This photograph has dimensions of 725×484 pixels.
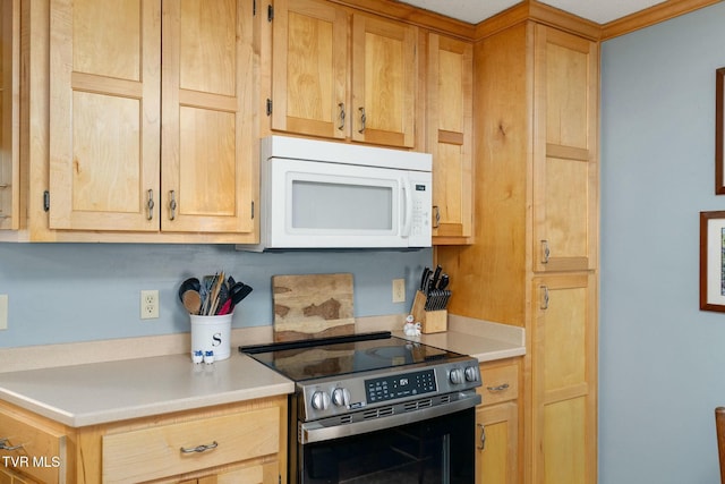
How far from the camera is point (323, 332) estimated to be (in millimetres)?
2402

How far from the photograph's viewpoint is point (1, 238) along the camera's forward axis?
5.70 ft

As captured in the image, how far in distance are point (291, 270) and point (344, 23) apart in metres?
1.06

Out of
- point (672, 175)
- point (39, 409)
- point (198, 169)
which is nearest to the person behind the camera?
point (39, 409)

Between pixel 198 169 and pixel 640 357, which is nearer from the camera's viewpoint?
pixel 198 169

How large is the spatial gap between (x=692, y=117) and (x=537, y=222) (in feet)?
2.43

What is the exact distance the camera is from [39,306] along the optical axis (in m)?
1.88

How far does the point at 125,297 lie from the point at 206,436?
0.70 metres

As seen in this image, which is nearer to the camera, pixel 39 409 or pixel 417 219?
pixel 39 409

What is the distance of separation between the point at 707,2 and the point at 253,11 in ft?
5.88

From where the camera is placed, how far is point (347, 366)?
6.41ft

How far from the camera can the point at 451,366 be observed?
6.68 feet

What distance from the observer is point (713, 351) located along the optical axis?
2143 mm

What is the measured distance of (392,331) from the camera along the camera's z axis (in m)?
2.68

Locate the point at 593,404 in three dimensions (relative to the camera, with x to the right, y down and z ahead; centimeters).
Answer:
(109, 77, 256)

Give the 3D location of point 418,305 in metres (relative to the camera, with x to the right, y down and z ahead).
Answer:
(0.28, 0.31, 2.68)

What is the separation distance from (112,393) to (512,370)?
1.58m

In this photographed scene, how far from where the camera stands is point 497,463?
2.29 m

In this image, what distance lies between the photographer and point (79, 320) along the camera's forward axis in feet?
6.38

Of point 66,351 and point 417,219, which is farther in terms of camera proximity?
point 417,219

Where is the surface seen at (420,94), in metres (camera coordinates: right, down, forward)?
(0.26, -0.66, 2.42)

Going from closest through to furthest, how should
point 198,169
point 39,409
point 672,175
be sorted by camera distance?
1. point 39,409
2. point 198,169
3. point 672,175

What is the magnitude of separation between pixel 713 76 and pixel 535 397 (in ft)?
4.90
